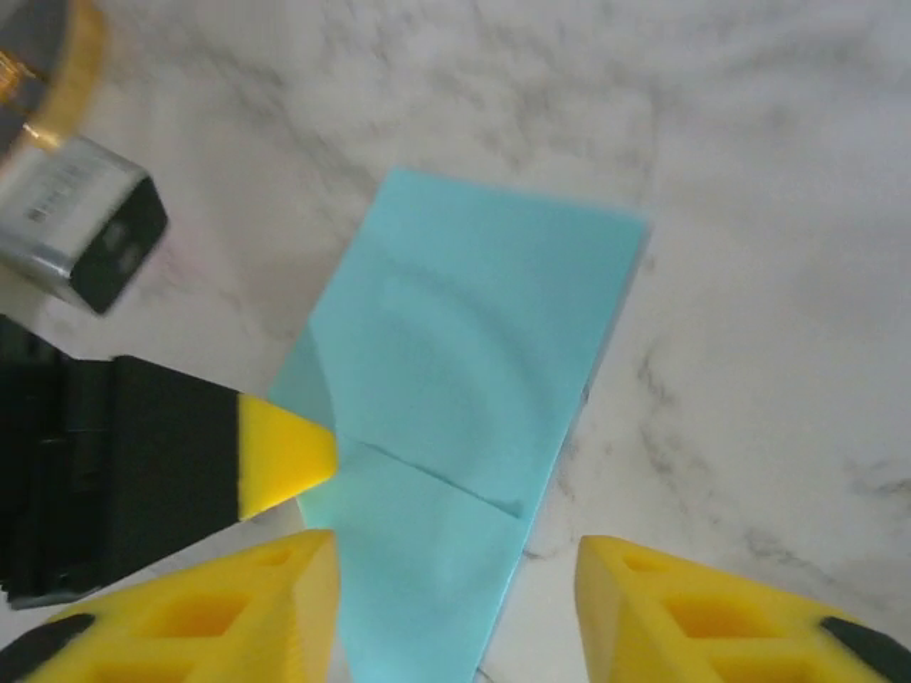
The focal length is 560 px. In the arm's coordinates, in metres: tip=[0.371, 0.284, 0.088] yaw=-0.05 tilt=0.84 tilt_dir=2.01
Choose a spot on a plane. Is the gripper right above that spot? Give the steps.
Plane: pixel (470, 356)
Going straight down, the gripper lands at: (584, 542)
Gap right in the picture ≈ -0.035 m
Gap up in the picture ≈ 0.058 m
Picture right, in the arm's axes = (cos(yaw), sin(yaw)) = (cos(-0.05), sin(-0.05)) = (0.999, -0.050)
Picture up, in the arm's axes = (-sin(yaw), cos(yaw)) = (0.050, 0.999)
Move = gap right × picture right + gap up × picture up = -0.035 × (0.999, -0.050) + 0.058 × (0.050, 0.999) = (-0.032, 0.060) m
Goal = tip + move = (0.371, 0.284) + (-0.032, 0.060) = (0.339, 0.344) m
Distance to move = √((-0.032)² + 0.060²) = 0.068 m
Lined up (within 0.02 m)? 0.068 ≥ 0.02, so no
